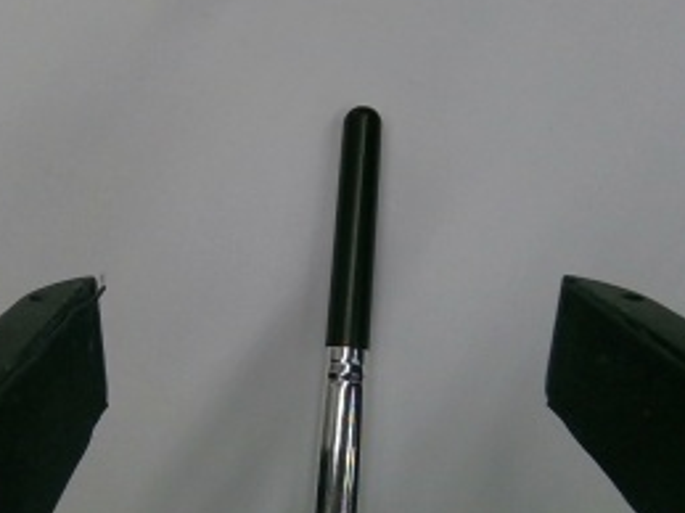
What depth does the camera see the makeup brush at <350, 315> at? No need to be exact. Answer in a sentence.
Its depth is about 16 cm.

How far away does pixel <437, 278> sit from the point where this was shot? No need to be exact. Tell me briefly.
Roughly 17 cm.

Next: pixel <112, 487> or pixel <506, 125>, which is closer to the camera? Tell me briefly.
Pixel <112, 487>, by the look of it.

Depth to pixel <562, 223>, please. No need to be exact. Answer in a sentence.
It's about 18 cm away.

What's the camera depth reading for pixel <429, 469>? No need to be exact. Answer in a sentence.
It's 16 cm away.

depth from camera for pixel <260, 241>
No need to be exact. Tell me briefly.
Around 17 cm.

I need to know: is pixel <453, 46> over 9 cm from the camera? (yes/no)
Yes.

